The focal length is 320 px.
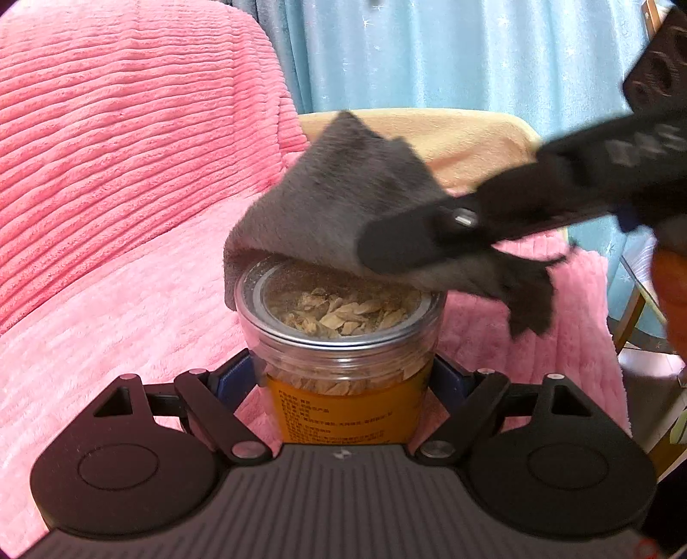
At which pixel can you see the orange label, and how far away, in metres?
(345, 418), 0.106 metres

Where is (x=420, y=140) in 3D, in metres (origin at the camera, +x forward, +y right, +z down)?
(0.557, 0.133, -0.275)

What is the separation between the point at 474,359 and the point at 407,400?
106mm

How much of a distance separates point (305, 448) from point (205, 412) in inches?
1.21

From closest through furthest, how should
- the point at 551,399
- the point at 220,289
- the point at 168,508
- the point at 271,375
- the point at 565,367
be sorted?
the point at 168,508 → the point at 551,399 → the point at 271,375 → the point at 565,367 → the point at 220,289

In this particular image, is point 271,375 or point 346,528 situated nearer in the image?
point 346,528

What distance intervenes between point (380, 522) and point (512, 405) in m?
0.06

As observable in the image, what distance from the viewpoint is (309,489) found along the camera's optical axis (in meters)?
0.05

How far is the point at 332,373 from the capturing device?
0.325ft

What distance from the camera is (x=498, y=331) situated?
0.730 feet

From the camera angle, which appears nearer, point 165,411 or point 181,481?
point 181,481

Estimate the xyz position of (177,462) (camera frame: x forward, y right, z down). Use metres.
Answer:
(0.053, -0.036, 0.037)

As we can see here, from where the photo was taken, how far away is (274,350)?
0.10m

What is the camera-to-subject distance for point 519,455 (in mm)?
55

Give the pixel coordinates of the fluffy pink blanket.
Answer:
(129, 301)

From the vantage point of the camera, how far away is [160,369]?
195 millimetres

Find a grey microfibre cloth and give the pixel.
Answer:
(326, 207)

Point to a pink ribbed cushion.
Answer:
[107, 121]

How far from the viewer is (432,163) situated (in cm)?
56.0

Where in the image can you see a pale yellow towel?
(464, 138)

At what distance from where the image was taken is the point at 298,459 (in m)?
0.06

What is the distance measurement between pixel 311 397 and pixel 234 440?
0.139ft
